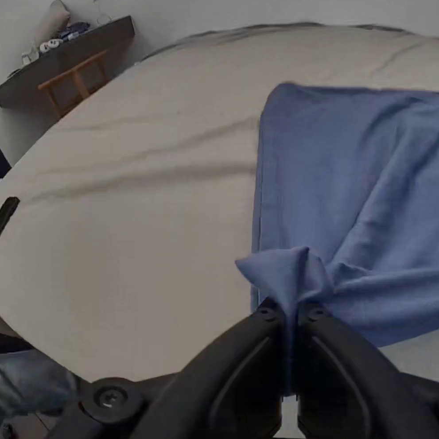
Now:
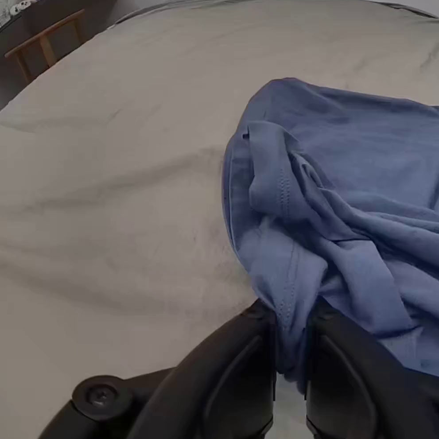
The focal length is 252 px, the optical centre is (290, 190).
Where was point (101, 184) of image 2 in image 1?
[190, 137]
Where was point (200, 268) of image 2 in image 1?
[260, 155]
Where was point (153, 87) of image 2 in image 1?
[205, 95]
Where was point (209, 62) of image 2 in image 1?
[238, 79]
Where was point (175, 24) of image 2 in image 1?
[199, 57]
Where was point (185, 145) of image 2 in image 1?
[239, 117]
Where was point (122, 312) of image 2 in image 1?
[219, 177]
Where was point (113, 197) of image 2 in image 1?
[201, 140]
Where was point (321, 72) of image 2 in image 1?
[312, 78]
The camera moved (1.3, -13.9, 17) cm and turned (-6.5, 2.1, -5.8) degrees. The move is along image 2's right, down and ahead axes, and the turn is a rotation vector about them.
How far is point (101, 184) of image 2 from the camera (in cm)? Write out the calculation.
Same point in image 1: (190, 137)
Lens distortion: too large to triangulate
Depth ~ 19.4 cm
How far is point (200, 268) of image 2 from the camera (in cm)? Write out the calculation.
Same point in image 1: (260, 155)
Lens distortion: too large to triangulate
Depth ~ 15.4 cm
